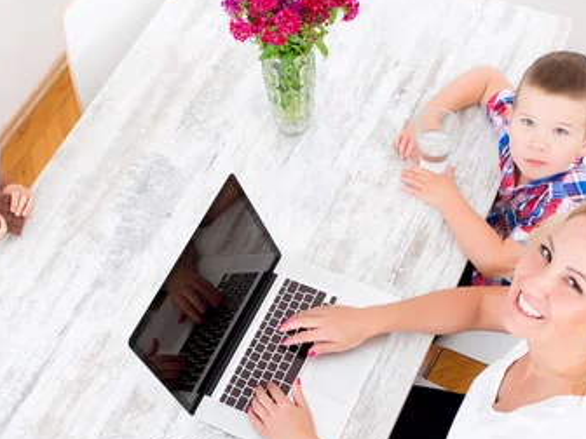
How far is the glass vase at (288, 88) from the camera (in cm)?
168.4
